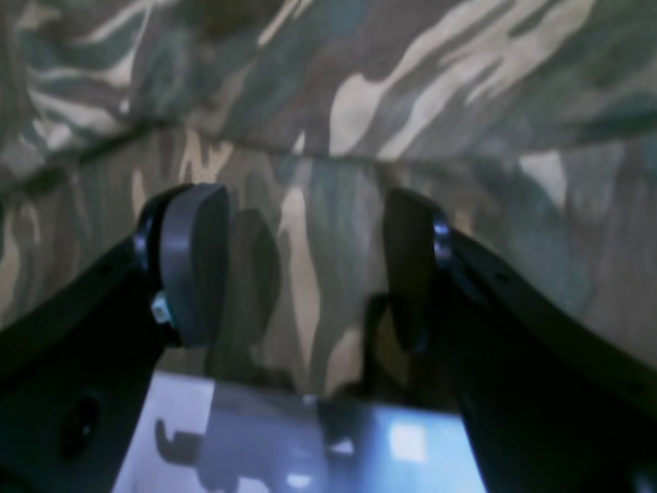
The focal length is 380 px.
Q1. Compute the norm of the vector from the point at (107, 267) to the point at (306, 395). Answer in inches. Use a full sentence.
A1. The estimated distance from the point at (306, 395) to the point at (107, 267) is 2.7 inches.

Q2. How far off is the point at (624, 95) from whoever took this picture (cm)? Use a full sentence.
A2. The point at (624, 95) lies at roughly 9.7 centimeters from the camera.

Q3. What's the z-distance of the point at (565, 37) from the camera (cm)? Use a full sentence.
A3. The depth of the point at (565, 37) is 10.2 centimeters.

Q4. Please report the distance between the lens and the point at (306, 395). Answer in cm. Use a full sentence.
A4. The camera sees the point at (306, 395) at a depth of 11.2 centimeters.

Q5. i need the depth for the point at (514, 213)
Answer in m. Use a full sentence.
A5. Seen from the camera, the point at (514, 213) lies at a depth of 0.098 meters.

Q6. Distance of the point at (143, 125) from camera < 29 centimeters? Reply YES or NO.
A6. YES

